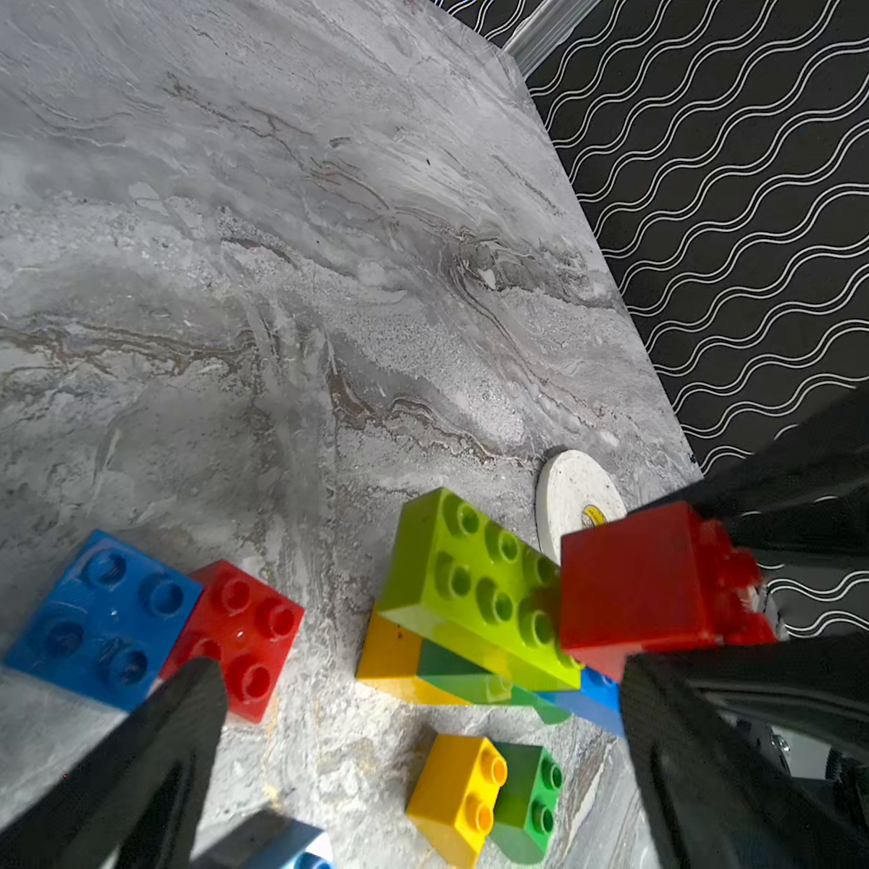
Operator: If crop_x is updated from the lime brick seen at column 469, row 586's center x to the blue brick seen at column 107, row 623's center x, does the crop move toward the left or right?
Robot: left
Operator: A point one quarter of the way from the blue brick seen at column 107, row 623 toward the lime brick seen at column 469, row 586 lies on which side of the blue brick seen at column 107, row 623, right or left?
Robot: right
